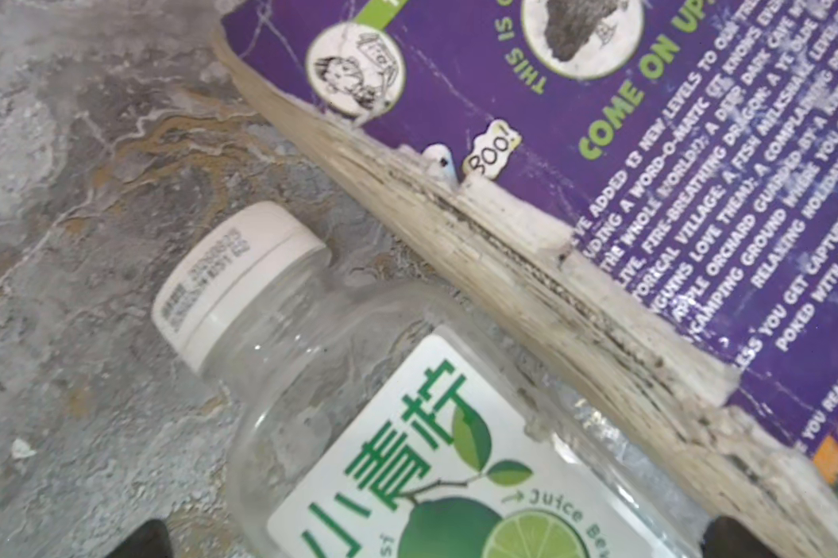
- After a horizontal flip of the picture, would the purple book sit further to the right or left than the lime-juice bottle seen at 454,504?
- Left
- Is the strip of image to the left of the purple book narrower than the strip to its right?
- No
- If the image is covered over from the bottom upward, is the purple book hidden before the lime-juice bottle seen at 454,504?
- No
